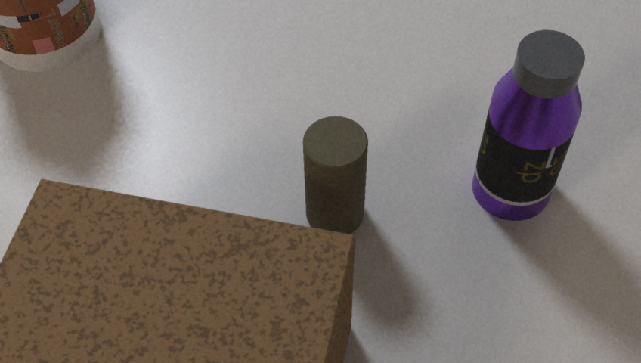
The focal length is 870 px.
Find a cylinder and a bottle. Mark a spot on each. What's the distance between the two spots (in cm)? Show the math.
Cylinder: at (335, 174), depth ≈ 41.5 cm
Bottle: at (529, 126), depth ≈ 40.5 cm
Offset in the image plane ≈ 9.3 cm
Depth offset = 41.5 - 40.5 = 1.0 cm
Distance = sqrt(offset in the image plane^2 + depth offset^2) = sqrt(9.3^2 + 1.0^2) = 9.4 cm
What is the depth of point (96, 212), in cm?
36.8
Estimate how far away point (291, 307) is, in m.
0.342
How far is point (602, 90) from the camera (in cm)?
51.9
